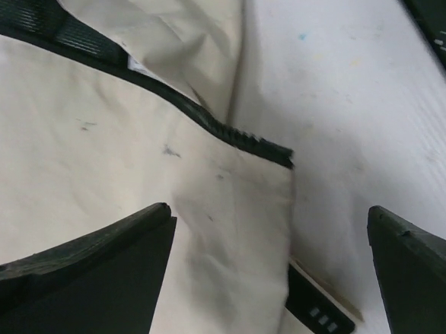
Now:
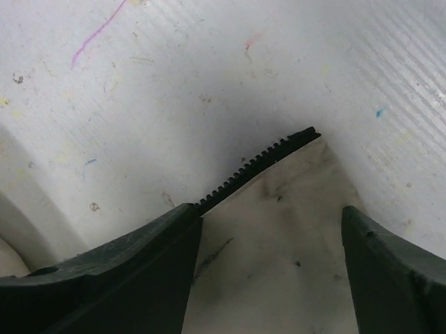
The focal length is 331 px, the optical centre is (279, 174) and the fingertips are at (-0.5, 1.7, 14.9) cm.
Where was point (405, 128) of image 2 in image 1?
[317, 51]
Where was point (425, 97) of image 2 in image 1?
[338, 29]
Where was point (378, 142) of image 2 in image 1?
[297, 59]
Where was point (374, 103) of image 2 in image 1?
[300, 29]
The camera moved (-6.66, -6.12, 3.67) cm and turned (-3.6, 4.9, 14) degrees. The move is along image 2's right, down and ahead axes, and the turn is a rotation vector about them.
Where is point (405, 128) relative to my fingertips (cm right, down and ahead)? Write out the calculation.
Same point in image 1: (317, 51)
Lens distortion: small
With the camera's turn undone = (317, 51) rotated by (3.6, -4.9, -14) degrees = (255, 25)
Parallax in x = 255 − 405 = -150 px
Pixels from centre = 255 − 279 = -24 px
Depth = (focal length × move right − pixels from centre × move ahead) ÷ parallax = (331 × (-6.66) − (-24) × 3.67) ÷ (-150) = (-2204.46 − (-88.08)) ÷ (-150) = -2116.38 ÷ (-150) = 14.1 cm
Right of the camera = (x − centre x) × depth ÷ focal length = (405 − 279) × 14.1 ÷ 331 = 5.4 cm
Down from the camera = (y − centre y) × depth ÷ focal length = (128 − 174) × 14.1 ÷ 331 = -2.0 cm
Offset = (right, down, depth) − fingertips = (5.4, -2.0, 14.1) − (-0.5, 1.7, 14.9) = (5.9, -3.7, -0.8) cm
Would closing now pinch that exact spot? no
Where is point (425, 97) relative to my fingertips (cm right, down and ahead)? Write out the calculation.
Same point in image 1: (338, 29)
Lens distortion: small
With the camera's turn undone = (338, 29) rotated by (3.6, -4.9, -14) degrees = (271, -2)
Parallax in x = 271 − 425 = -154 px
Pixels from centre = 271 − 279 = -8 px
Depth = (focal length × move right − pixels from centre × move ahead) ÷ parallax = (331 × (-6.66) − (-8) × 3.67) ÷ (-154) = (-2204.46 − (-29.36)) ÷ (-154) = -2175.1 ÷ (-154) = 14.1 cm
Right of the camera = (x − centre x) × depth ÷ focal length = (425 − 279) × 14.1 ÷ 331 = 6.2 cm
Down from the camera = (y − centre y) × depth ÷ focal length = (97 − 174) × 14.1 ÷ 331 = -3.3 cm
Offset = (right, down, depth) − fingertips = (6.2, -3.3, 14.1) − (-0.5, 1.7, 14.9) = (6.7, -5.0, -0.8) cm
Would closing now pinch that exact spot? no
